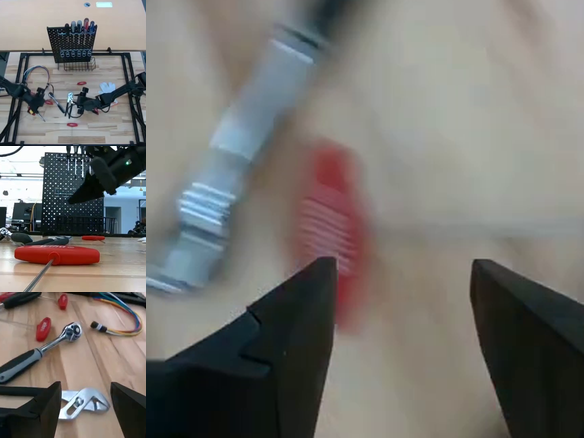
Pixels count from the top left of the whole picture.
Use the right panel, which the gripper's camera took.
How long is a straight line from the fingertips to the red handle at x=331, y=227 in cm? 9.1 cm.
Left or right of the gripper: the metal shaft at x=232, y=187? Left.
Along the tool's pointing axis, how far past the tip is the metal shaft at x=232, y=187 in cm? 8.1 cm.
